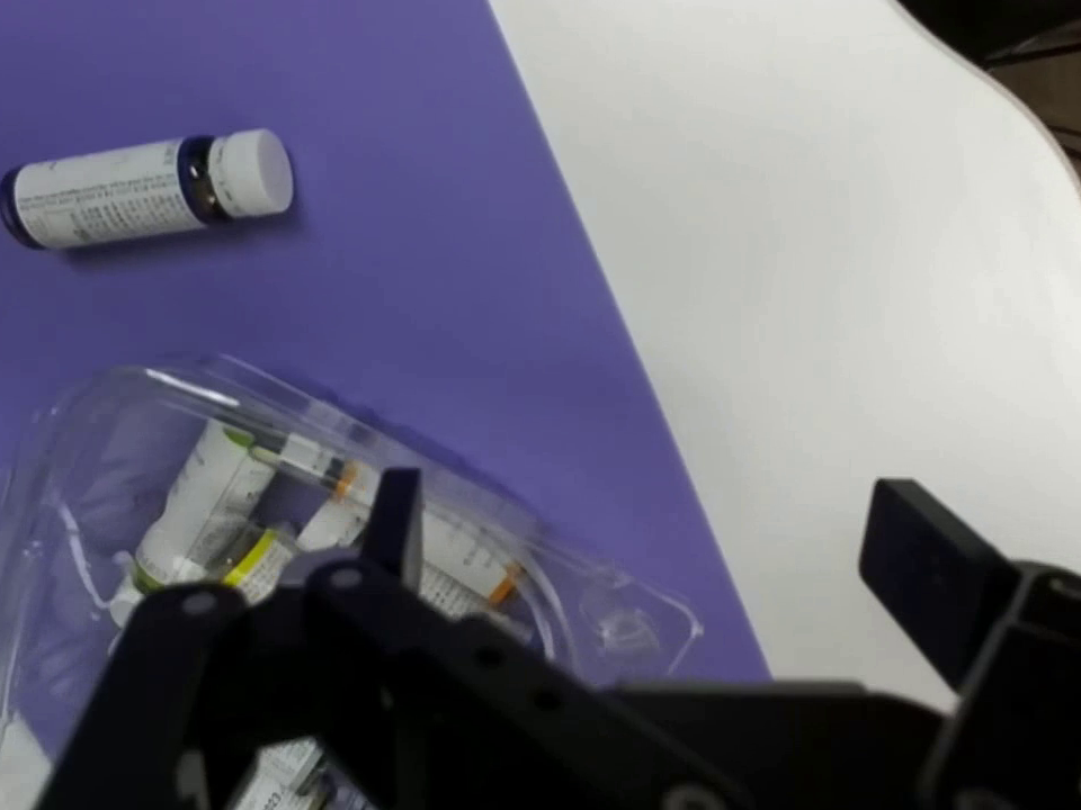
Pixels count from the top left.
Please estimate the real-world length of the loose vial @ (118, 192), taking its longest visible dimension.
Roughly 3.2 inches
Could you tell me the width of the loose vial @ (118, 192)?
Roughly 1.0 inches
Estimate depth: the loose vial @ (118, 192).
Roughly 8.7 inches
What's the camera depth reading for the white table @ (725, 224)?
Roughly 8.6 inches
